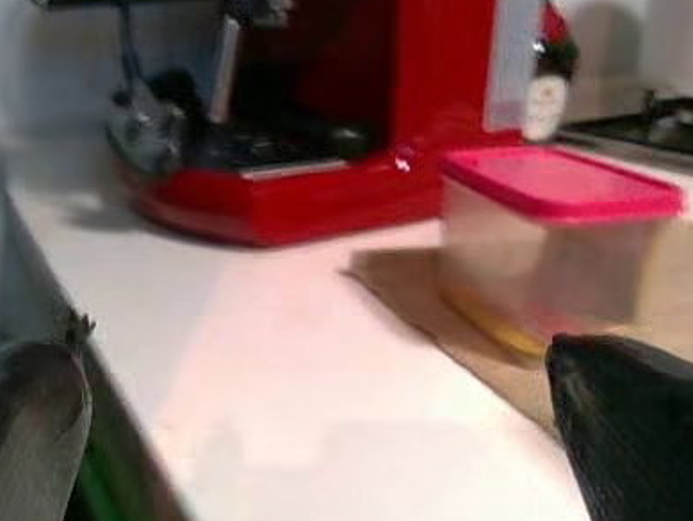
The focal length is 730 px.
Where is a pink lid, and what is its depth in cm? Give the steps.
Pixel: (547, 184)
Edges: (441, 163), (681, 211)
Size in the image = sqrt((681 - 441)^2 + (211 - 163)^2) = 245 px
True size: about 9.7 cm
Depth = focal length * true size / size in the image = 730 * 9.7 / 245 = 28.9 cm
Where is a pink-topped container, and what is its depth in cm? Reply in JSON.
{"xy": [551, 232], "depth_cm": 26.3}
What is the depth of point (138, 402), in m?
0.284
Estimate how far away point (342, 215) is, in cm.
44.2
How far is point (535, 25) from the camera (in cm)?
46.7
